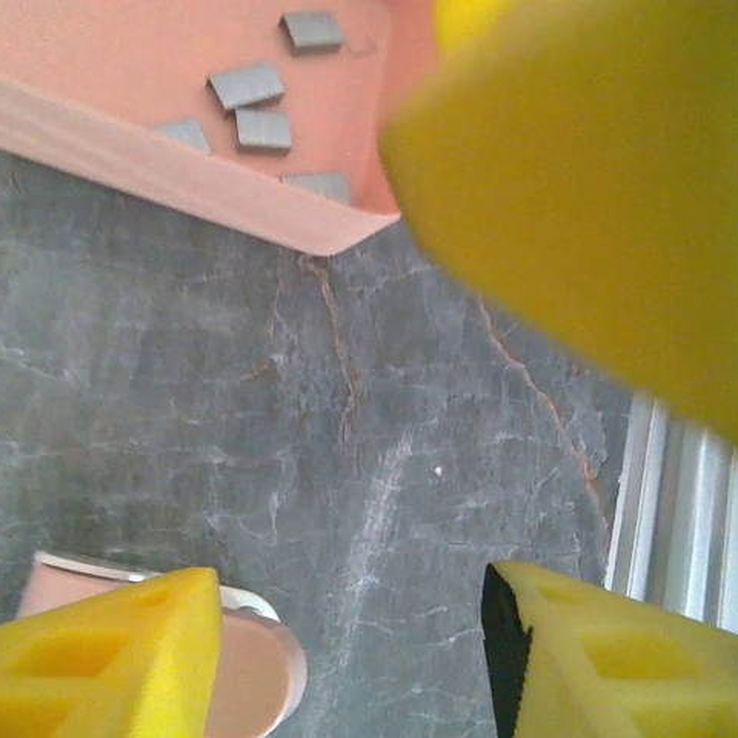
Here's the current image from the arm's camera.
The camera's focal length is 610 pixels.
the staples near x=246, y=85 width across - 1.4 cm.
